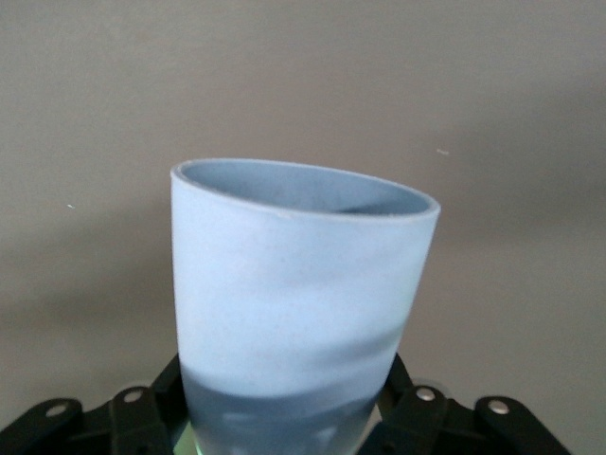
Operator: Which sits in front relative to the camera, the spot at pixel (335, 364) or the spot at pixel (488, 301)?
A. the spot at pixel (488, 301)
B. the spot at pixel (335, 364)
Robot: B.
Operator: How far is the spot at pixel (151, 230) from me, looking through this camera?
A. 24.8in
B. 37.3in
C. 11.0in
D. 16.5in
Robot: D.
Operator: Am I right that the spot at pixel (264, 89) is closer to the camera than the spot at pixel (87, 223), or not?
A. Yes
B. No
Robot: A.
